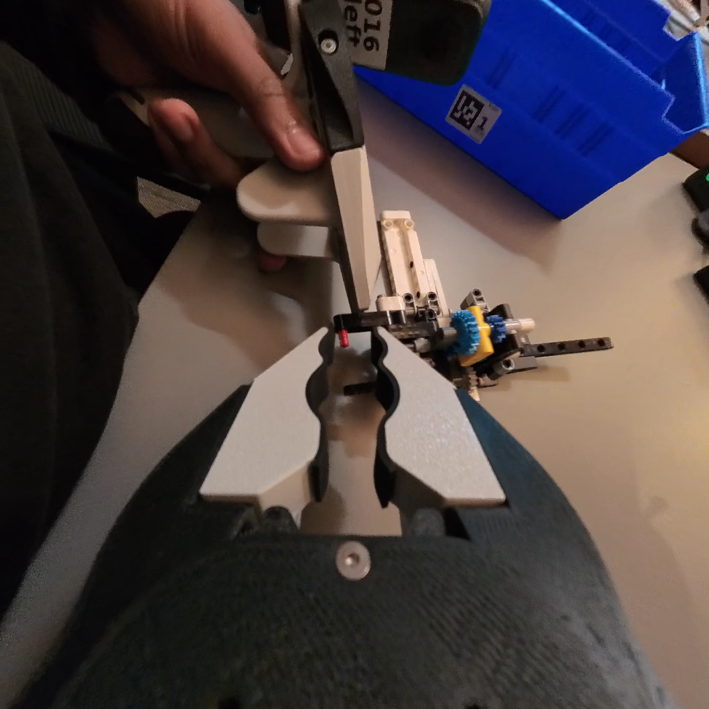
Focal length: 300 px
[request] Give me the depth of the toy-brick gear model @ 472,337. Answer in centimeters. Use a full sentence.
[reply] The camera sees the toy-brick gear model @ 472,337 at a depth of 13.9 centimeters.
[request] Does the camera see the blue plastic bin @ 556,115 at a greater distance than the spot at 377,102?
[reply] No
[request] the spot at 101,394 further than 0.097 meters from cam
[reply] Yes
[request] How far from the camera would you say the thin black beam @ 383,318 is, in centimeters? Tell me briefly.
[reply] The depth of the thin black beam @ 383,318 is 15.2 centimeters.
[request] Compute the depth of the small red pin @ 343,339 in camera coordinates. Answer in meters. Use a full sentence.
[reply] The range from the camera to the small red pin @ 343,339 is 0.148 meters.
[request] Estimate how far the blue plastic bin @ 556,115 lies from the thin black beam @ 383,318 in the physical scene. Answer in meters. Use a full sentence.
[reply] Measured point to point, the thin black beam @ 383,318 and the blue plastic bin @ 556,115 are 0.238 meters apart.
